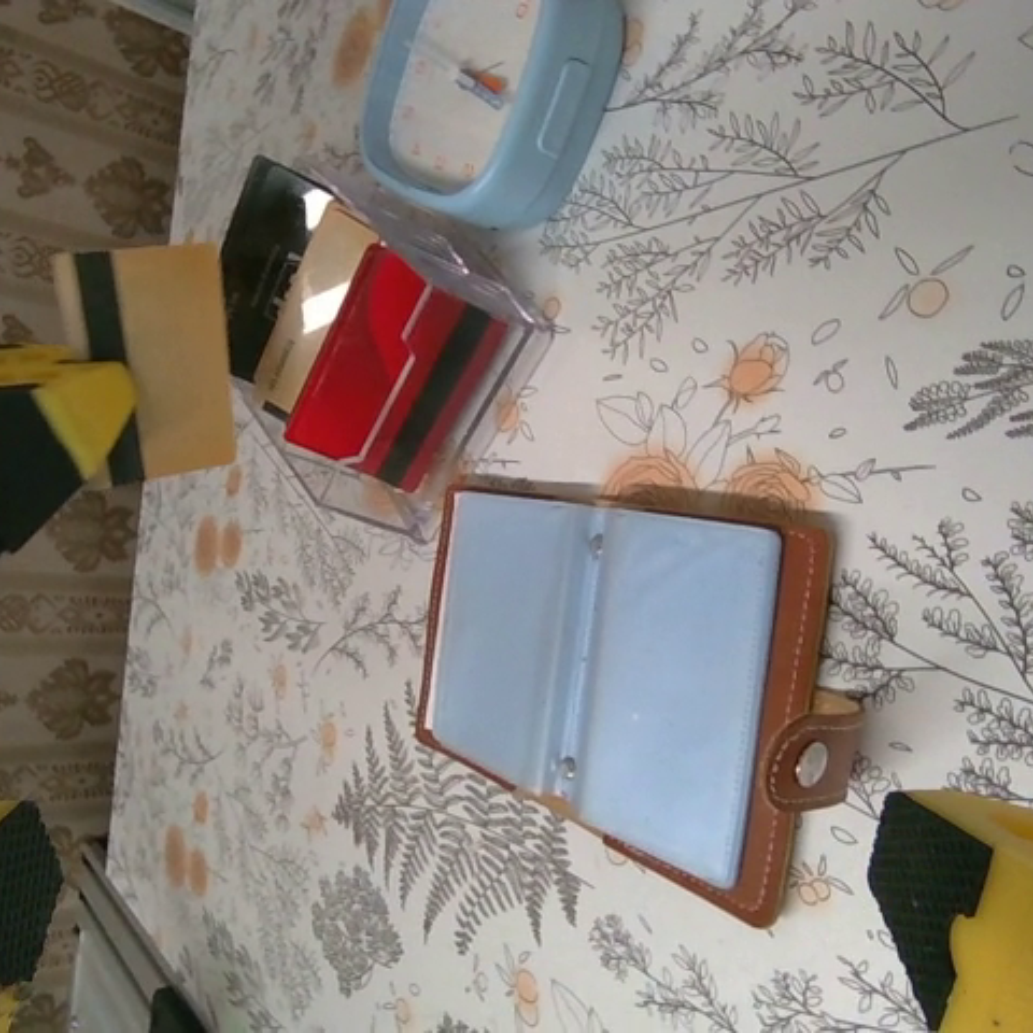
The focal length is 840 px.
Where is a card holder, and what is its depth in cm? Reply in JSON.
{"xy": [625, 651], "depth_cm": 24.9}
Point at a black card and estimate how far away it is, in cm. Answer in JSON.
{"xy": [280, 205], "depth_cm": 33.2}
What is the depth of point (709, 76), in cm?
25.6
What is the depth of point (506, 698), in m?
0.29
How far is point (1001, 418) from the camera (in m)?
0.18
